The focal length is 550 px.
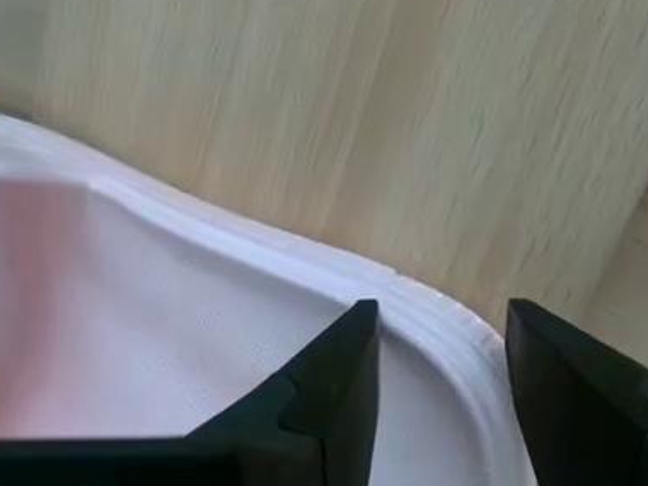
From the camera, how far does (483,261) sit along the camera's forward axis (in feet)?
0.541

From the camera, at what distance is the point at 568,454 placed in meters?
0.073

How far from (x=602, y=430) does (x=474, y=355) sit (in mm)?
62

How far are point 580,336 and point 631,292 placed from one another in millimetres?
76

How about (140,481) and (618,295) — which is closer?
(140,481)

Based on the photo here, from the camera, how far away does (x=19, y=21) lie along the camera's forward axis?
0.953 ft

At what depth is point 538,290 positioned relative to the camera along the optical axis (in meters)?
0.156

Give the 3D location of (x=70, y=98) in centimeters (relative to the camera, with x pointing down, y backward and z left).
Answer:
(-6.8, -27.3, 11.7)

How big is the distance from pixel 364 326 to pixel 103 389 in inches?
6.31

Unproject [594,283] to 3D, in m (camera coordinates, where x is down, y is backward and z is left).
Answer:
(0.012, -0.148, -0.076)

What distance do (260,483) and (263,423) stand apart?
23 millimetres

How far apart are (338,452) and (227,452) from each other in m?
0.031

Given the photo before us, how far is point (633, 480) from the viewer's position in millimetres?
57

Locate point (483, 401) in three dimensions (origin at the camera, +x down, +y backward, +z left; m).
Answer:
(0.036, -0.124, -0.037)

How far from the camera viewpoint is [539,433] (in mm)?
84

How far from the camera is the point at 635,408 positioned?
0.060 meters

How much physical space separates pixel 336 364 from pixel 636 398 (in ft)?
0.125

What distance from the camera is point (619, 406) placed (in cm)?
6.1

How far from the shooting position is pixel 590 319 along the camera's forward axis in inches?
5.90
